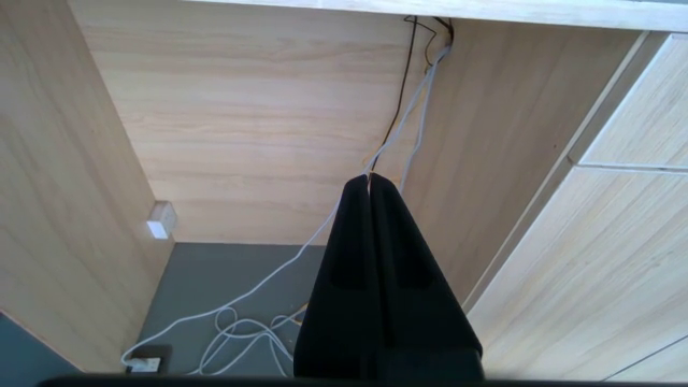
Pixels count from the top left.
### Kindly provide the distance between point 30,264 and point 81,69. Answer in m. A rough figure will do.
I'd say 0.39 metres.

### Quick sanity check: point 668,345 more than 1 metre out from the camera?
Nope

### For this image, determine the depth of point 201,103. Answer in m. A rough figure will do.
Looks like 0.84 metres.

